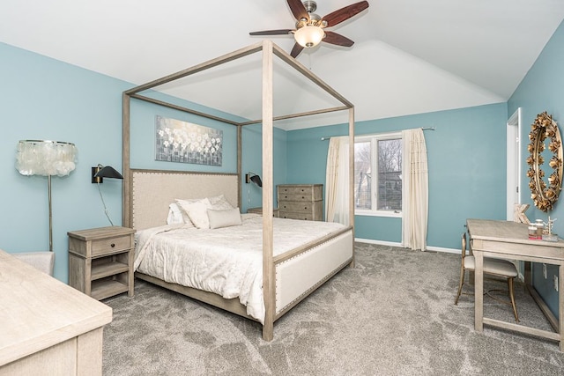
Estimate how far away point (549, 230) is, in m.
1.99
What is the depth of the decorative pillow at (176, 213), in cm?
351.0
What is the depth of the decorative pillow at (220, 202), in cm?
388.7
